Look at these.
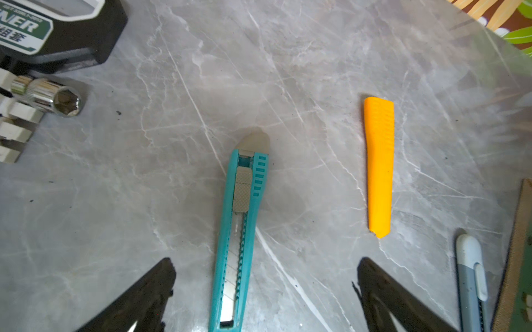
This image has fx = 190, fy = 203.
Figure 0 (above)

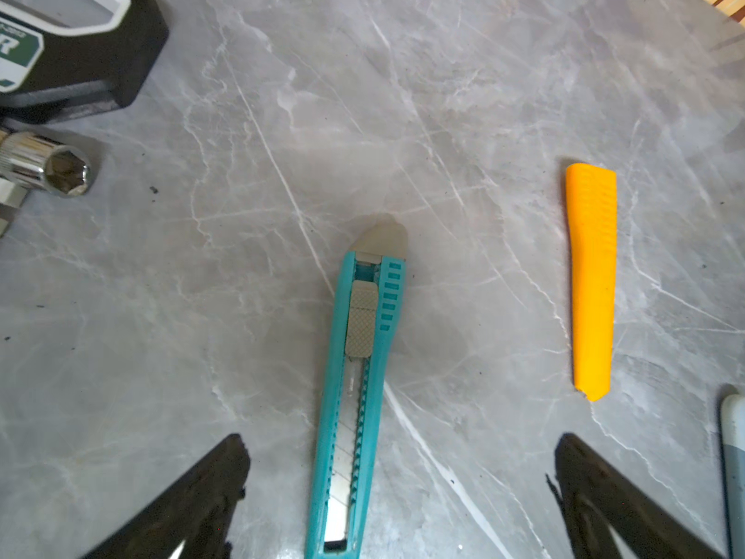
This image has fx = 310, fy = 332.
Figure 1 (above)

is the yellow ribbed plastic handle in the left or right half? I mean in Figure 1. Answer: right
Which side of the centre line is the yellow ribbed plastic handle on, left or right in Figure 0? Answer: right
